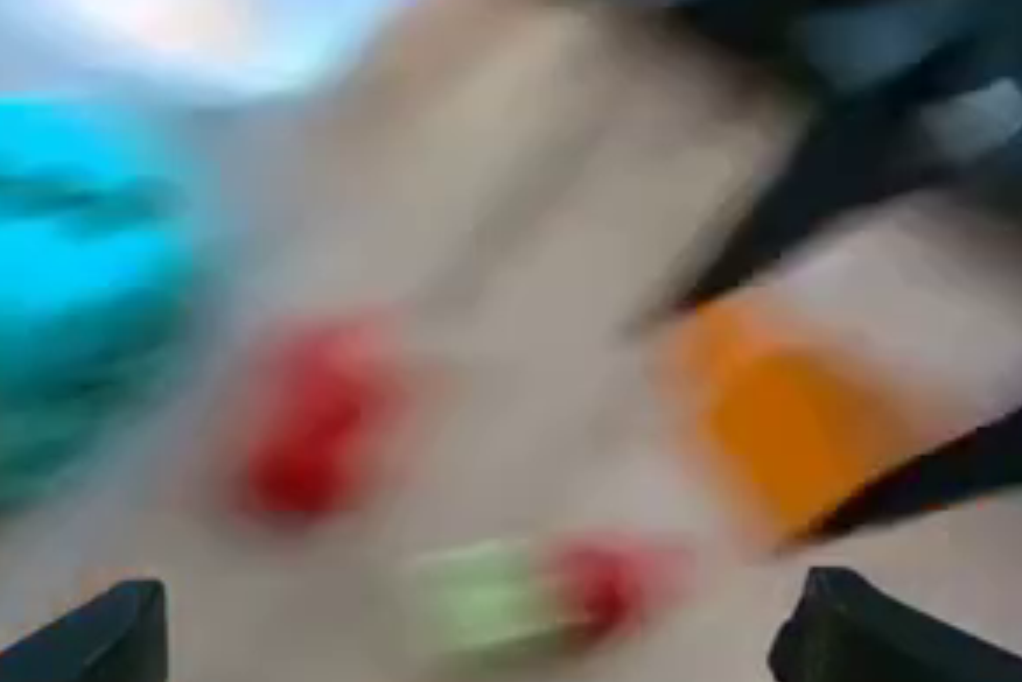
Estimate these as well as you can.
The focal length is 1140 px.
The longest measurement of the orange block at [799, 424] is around 0.053 metres.
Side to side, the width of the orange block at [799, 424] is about 0.035 metres.
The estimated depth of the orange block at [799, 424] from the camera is 0.246 metres.
